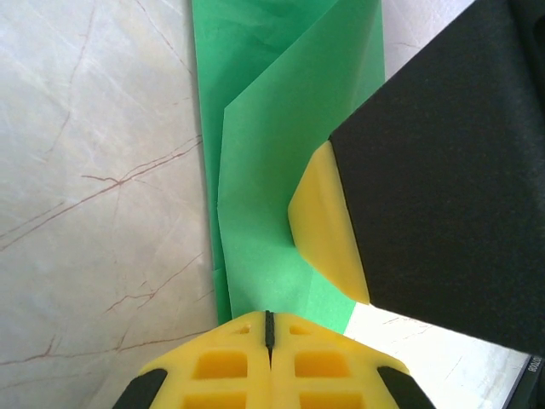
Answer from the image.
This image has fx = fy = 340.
- far object the surface at x=312, y=25 vs the surface at x=50, y=66: surface at x=312, y=25
- the surface at x=324, y=263 camera distance (cm): 8.2
- the surface at x=123, y=262 distance from lens (cm): 8.0
- the surface at x=404, y=26 camera range (cm): 15.5
- estimated depth of the surface at x=347, y=266 (cm): 7.2
